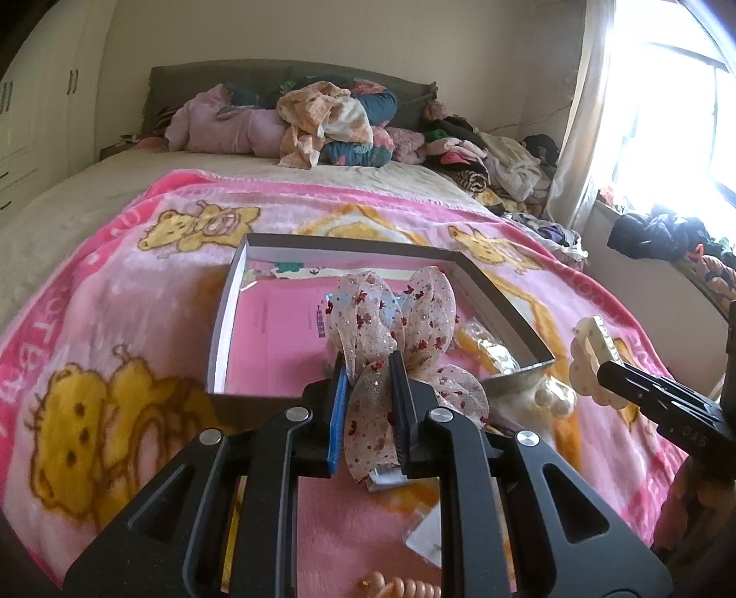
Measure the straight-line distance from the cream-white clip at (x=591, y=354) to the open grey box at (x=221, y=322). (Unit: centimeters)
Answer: 27.8cm
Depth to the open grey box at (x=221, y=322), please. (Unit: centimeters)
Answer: 19.9cm
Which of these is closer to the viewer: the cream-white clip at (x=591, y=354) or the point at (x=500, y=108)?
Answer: The cream-white clip at (x=591, y=354)
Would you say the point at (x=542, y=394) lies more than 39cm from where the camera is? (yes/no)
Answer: No
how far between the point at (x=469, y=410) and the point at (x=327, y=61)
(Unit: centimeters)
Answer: 228.2cm
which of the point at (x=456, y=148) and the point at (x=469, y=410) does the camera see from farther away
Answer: The point at (x=456, y=148)
